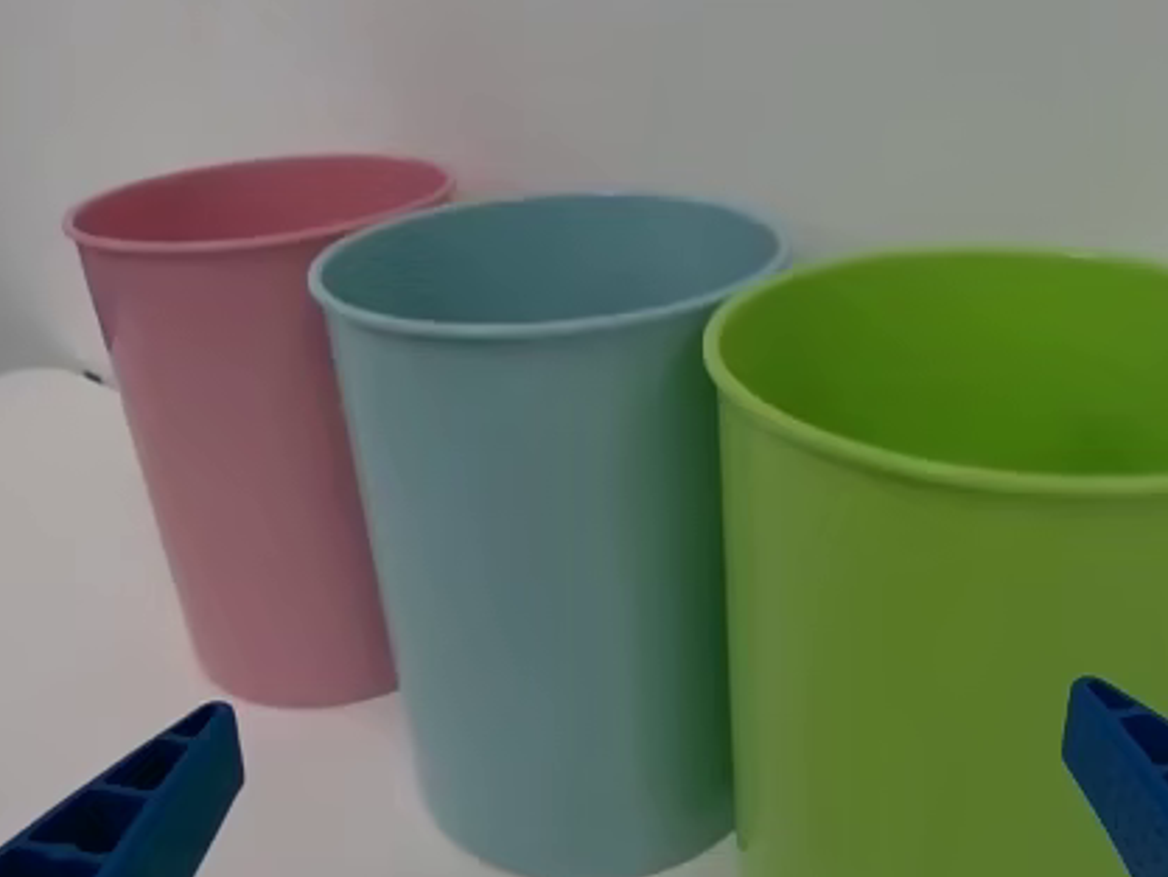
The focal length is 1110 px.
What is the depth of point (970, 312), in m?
0.357
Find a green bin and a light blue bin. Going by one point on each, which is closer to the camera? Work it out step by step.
Green bin: pixel (922, 519), depth ~ 23.2 cm
Light blue bin: pixel (533, 438), depth ~ 33.0 cm
Depths: 23.2 < 33.0
Answer: green bin
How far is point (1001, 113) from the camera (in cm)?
36.8
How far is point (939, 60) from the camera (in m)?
0.374
